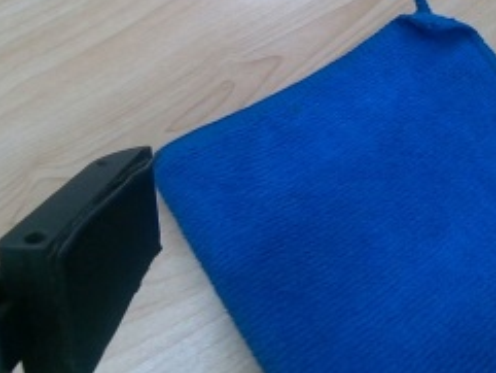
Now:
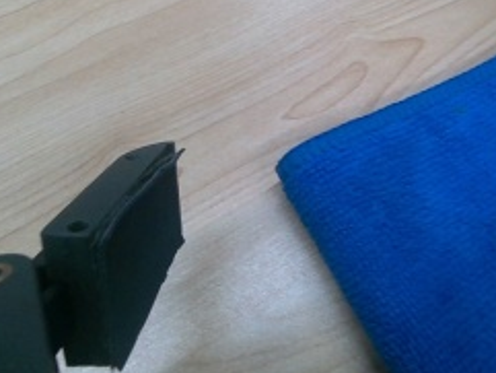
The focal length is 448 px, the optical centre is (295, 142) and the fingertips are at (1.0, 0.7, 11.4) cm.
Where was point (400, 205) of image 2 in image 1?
[236, 186]
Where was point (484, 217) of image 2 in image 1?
[312, 190]
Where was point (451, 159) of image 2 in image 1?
[287, 148]
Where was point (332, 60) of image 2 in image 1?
[207, 82]
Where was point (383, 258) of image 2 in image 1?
[218, 225]
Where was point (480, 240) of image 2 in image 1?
[307, 207]
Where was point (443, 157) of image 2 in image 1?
[280, 147]
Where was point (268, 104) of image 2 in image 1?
[154, 121]
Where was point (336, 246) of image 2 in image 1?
[182, 219]
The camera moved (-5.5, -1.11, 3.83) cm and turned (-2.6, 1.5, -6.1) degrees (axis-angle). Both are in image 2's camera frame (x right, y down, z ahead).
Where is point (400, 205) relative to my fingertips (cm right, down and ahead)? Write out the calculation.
Match in image 1: (236, 186)
Lens distortion: small
Corrected for the turn = (236, 186) rotated by (2.6, -1.5, 6.1) degrees = (221, 159)
Disparity in x = 221 - 400 = -179 px
Pixels from centre = 221 - 295 = -74 px
Depth = (focal length * move right - pixels from centre * move ahead) / disparity = (448 * (-5.5) - (-74) * 3.83) / (-179) = (-2464 - (-283.42)) / (-179) = -2180.58 / (-179) = 12.2 cm
Right of the camera = (x - centre x) * depth / focal length = (400 - 295) * 12.2 / 448 = 2.9 cm
Down from the camera = (y - centre y) * depth / focal length = (205 - 142) * 12.2 / 448 = 1.7 cm
Offset = (right, down, depth) - fingertips = (2.9, 1.7, 12.2) - (1.0, 0.7, 11.4) = (1.9, 1.0, 0.8) cm
Between the fingers? maybe
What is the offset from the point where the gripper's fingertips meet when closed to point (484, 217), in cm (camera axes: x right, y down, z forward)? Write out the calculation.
Match in image 1: (312, 190)
Lens distortion: small
Corrected for the turn = (312, 190) rotated by (2.6, -1.5, 6.1) degrees = (296, 170)
Disparity in x = 296 - 484 = -188 px
Pixels from centre = 296 - 295 = 1 px
Depth = (focal length * move right - pixels from centre * move ahead) / disparity = (448 * (-5.5) - 1 * 3.83) / (-188) = (-2464 - 3.83) / (-188) = -2467.83 / (-188) = 13.1 cm
Right of the camera = (x - centre x) * depth / focal length = (484 - 295) * 13.1 / 448 = 5.5 cm
Down from the camera = (y - centre y) * depth / focal length = (217 - 142) * 13.1 / 448 = 2.2 cm
Offset = (right, down, depth) - fingertips = (5.5, 2.2, 13.1) - (1.0, 0.7, 11.4) = (4.5, 1.5, 1.7) cm
Between the fingers? no
